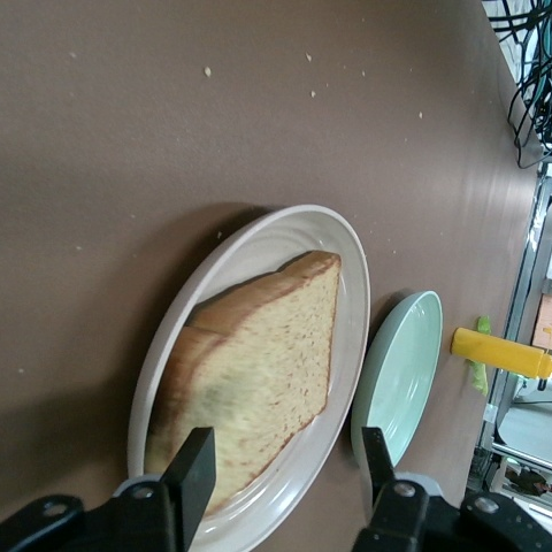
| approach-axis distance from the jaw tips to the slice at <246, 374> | 5.1 cm |
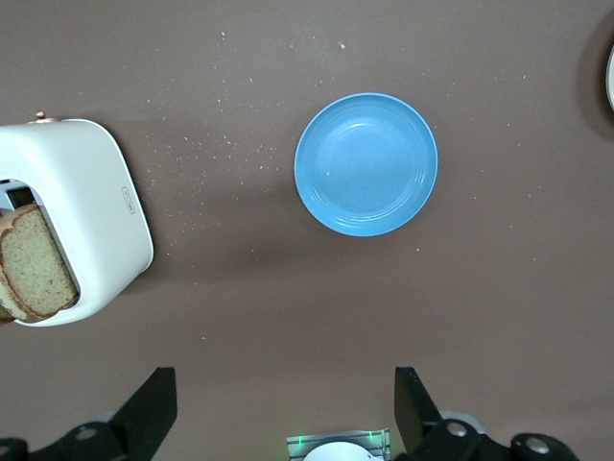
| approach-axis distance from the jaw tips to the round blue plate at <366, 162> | 37.5 cm |
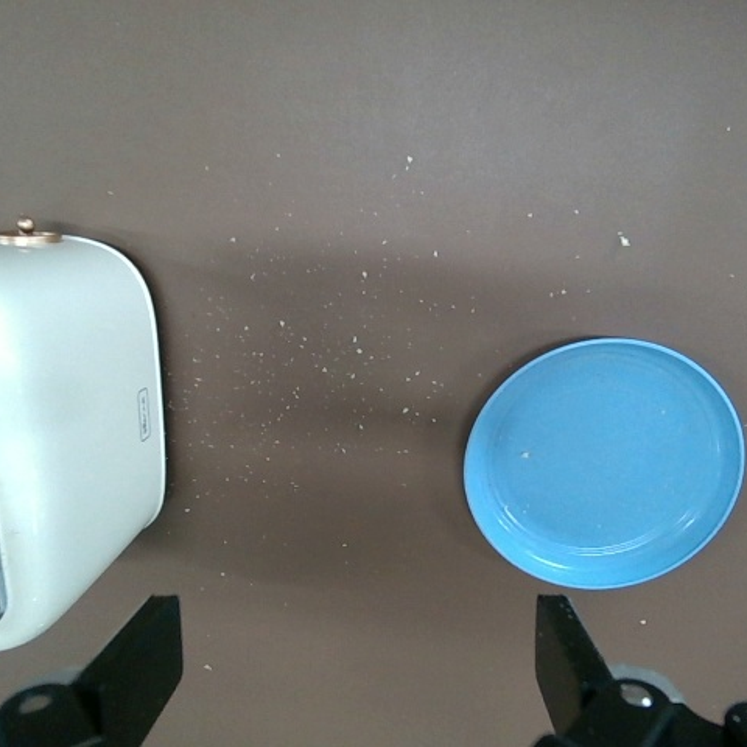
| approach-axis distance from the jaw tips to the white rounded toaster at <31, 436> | 14.2 cm |
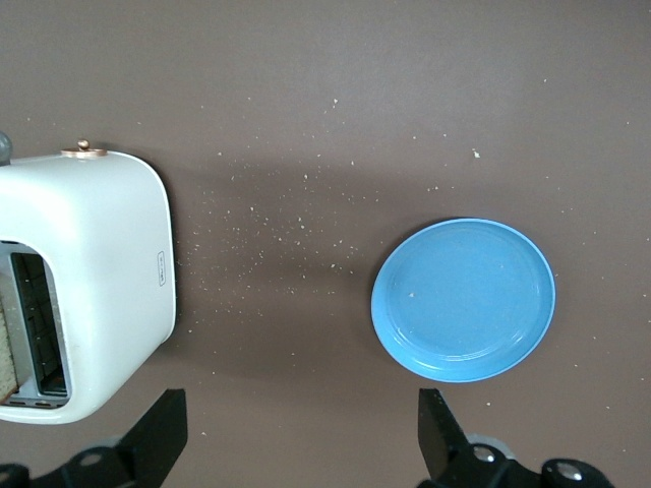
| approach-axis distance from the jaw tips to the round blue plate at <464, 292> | 28.2 cm |
